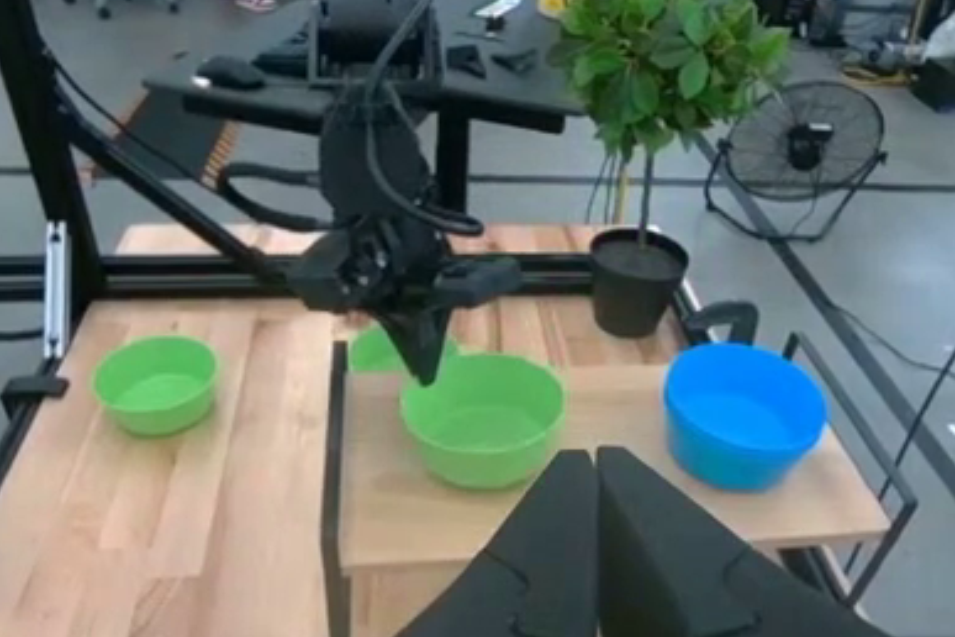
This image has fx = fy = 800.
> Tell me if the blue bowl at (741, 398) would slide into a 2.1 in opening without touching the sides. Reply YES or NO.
NO
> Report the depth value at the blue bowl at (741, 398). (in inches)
24.8
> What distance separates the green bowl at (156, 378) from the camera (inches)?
32.6
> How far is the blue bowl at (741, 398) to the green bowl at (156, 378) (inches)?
23.1
